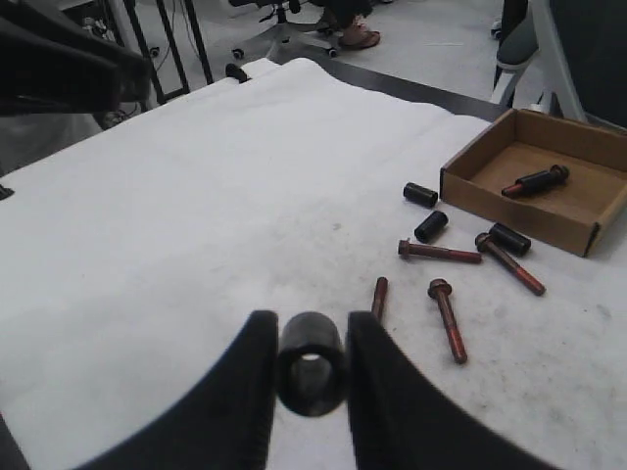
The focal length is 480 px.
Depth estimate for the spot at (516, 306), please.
approximately 40.2 cm
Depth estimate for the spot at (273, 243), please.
approximately 50.0 cm
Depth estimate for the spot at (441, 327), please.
approximately 39.4 cm
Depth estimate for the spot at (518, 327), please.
approximately 38.6 cm
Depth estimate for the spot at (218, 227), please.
approximately 53.1 cm
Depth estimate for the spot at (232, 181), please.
approximately 59.8 cm
